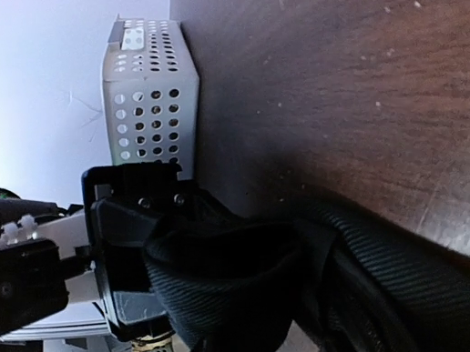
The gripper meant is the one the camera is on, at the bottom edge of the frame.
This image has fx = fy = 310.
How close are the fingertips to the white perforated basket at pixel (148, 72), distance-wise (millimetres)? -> 225 millimeters
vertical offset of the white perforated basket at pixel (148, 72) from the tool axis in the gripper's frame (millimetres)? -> 78 millimeters up
